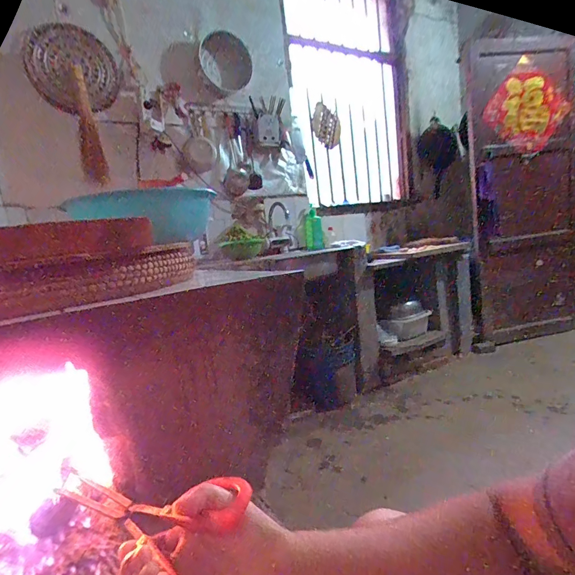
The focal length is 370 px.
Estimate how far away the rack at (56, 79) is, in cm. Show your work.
Edges: (23, 69), (118, 69)
True span ≈ 35.9 cm
Span in the image = 118 - 23 = 95 px
Depth = focal length * true span / span in the image = 370 * 35.9 / 95 = 139.8 cm
